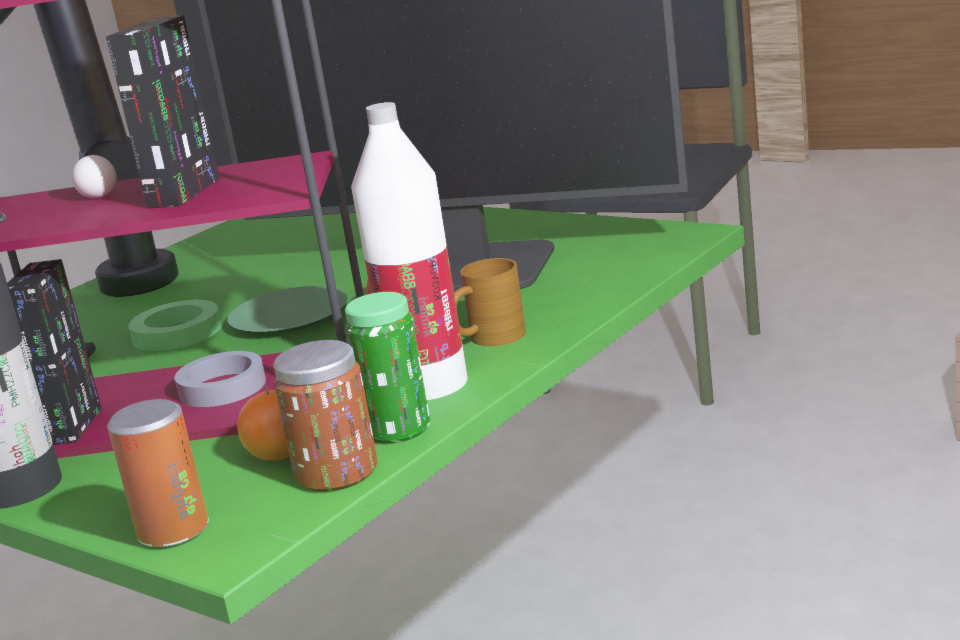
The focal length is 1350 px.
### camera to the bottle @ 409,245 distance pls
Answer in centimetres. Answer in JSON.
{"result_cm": 138}

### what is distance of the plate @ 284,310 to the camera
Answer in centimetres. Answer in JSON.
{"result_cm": 176}

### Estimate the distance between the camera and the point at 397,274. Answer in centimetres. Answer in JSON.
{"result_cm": 139}

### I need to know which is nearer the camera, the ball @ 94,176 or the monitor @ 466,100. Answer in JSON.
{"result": "ball"}

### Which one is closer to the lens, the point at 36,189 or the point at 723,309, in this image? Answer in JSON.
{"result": "point at 723,309"}

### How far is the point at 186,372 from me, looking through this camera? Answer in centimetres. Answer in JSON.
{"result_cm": 153}

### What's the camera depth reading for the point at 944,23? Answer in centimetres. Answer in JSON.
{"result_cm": 422}

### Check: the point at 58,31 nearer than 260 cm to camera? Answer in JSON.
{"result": true}

